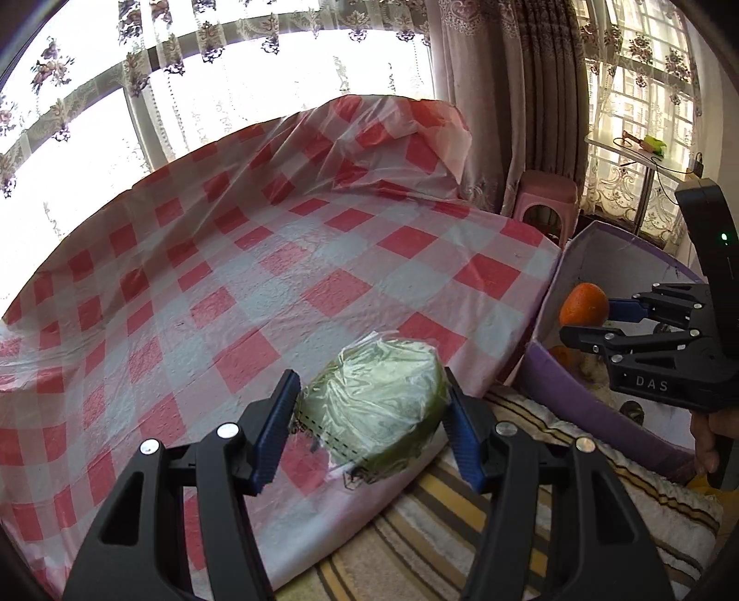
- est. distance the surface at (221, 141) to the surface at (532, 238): 24 inches
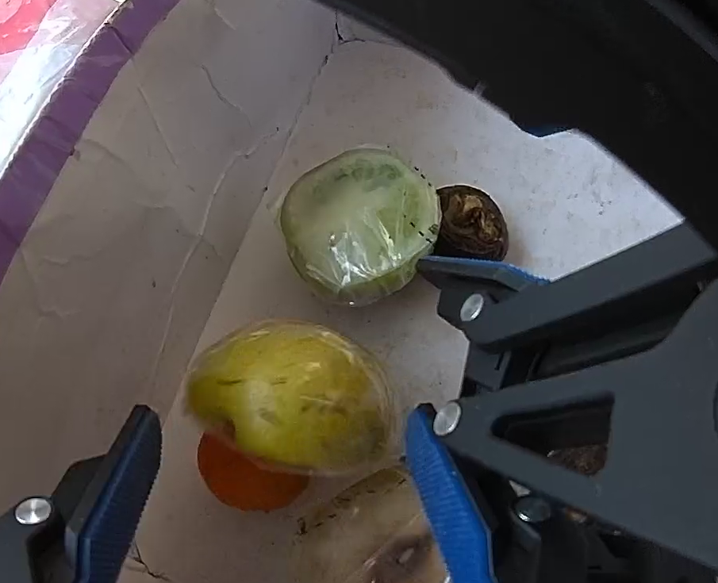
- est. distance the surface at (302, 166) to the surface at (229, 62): 3 inches
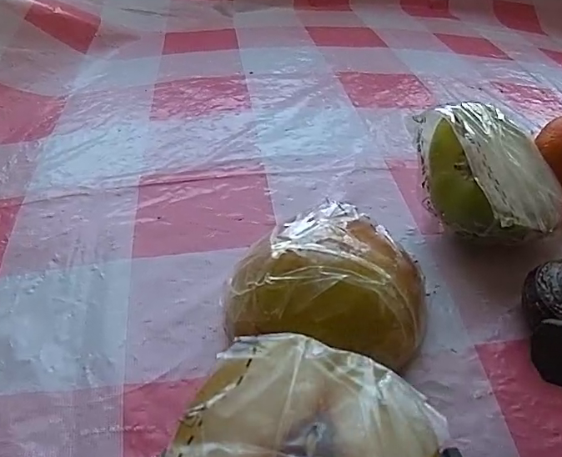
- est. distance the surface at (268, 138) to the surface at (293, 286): 5 inches
